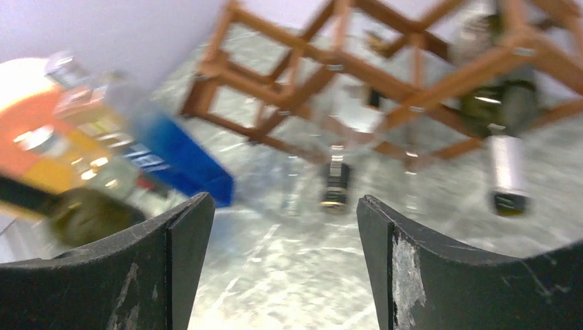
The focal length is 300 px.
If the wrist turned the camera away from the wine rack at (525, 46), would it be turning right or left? left
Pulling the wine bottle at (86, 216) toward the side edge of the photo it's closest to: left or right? left
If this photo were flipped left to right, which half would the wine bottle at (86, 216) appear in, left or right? right
